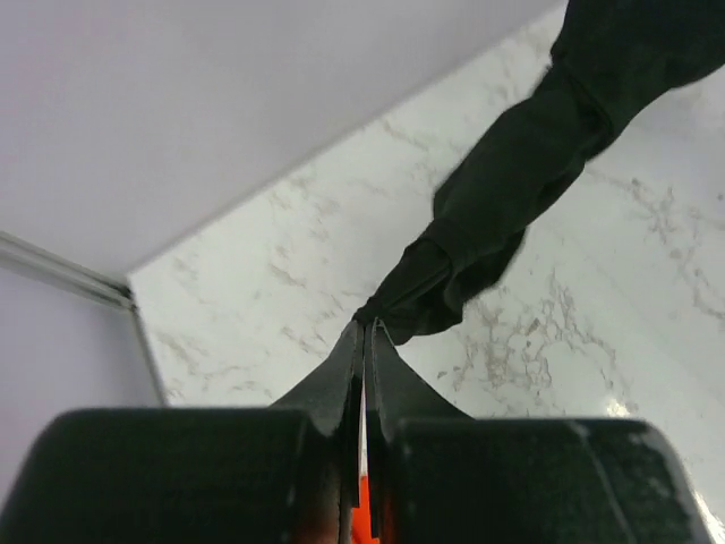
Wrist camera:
### How far off is the spot at (326, 311) from whoever took this picture in cm? Leave out the unit.
61.6

### Find the distance between the spot at (11, 223) and the camera. (in cm) Leave out the unit.
55.6

### From this vantage point, how far off is the spot at (409, 183) in cm? Leave out the unit.
65.7

